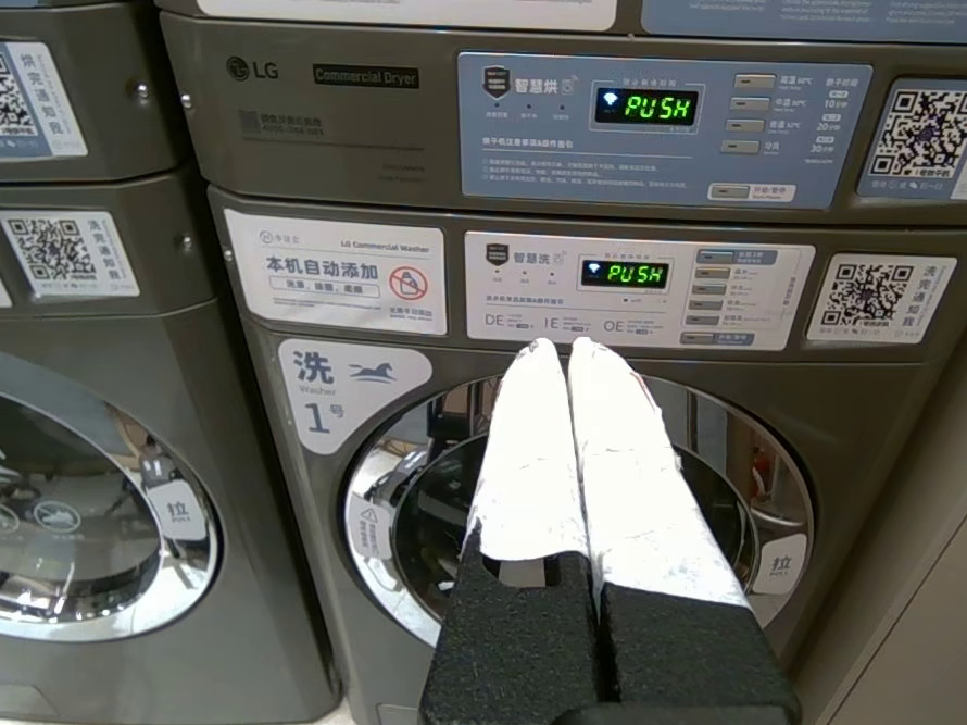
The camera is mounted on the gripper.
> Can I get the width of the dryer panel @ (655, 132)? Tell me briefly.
My estimate is 102 millimeters.
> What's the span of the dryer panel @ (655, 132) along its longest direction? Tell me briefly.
Roughly 278 millimeters.
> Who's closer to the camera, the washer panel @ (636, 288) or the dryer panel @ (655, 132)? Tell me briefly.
It looks like the dryer panel is nearer.
